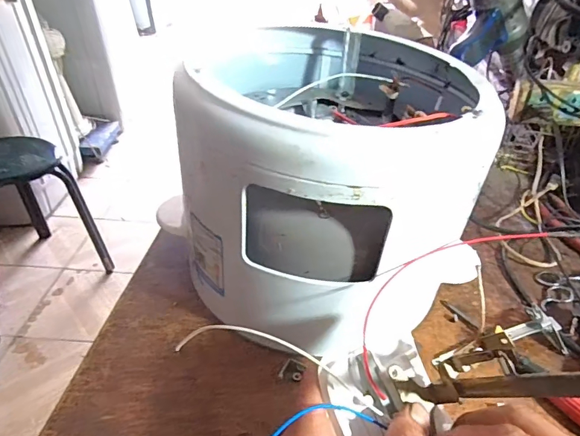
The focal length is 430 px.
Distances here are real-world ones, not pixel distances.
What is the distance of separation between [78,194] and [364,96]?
3.778ft

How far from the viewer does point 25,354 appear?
1252mm

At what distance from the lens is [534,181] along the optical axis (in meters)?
0.613

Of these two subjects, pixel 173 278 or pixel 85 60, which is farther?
pixel 85 60

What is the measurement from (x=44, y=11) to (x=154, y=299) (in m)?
2.010

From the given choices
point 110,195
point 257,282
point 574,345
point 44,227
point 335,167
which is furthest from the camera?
point 110,195

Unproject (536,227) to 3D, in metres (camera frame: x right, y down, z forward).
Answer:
(0.324, 0.012, 0.541)

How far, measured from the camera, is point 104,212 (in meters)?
1.814

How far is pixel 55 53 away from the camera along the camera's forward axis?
1941 mm

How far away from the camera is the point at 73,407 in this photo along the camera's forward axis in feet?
1.050

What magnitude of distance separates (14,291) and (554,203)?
149.6 cm

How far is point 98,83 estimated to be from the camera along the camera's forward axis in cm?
213.4

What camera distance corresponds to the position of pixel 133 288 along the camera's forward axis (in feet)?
1.361

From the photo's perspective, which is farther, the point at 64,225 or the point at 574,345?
the point at 64,225

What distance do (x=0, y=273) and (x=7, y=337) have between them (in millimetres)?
278

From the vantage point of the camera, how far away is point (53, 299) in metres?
1.415

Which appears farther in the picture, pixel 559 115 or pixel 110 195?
pixel 110 195

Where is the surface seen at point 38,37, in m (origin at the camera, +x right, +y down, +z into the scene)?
(-0.904, -0.652, 1.688)

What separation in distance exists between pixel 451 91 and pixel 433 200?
0.575ft

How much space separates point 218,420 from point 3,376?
114.9 centimetres

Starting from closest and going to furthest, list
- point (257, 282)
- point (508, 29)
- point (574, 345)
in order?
point (257, 282) → point (574, 345) → point (508, 29)

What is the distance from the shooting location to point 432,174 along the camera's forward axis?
28.4cm

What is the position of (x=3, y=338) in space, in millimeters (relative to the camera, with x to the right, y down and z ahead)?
(-792, 338, 1259)
